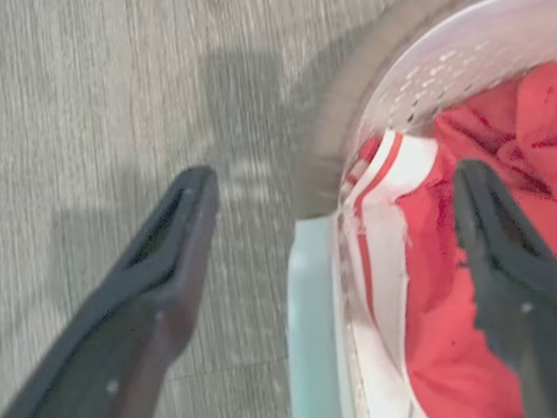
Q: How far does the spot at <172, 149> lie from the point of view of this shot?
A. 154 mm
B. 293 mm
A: B
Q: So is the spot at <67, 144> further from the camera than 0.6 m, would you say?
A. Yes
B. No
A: B
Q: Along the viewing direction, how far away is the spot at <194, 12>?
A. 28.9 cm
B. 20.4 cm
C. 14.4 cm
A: A
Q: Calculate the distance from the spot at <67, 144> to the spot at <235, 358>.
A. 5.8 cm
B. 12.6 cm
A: B
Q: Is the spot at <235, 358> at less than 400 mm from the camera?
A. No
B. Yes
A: B
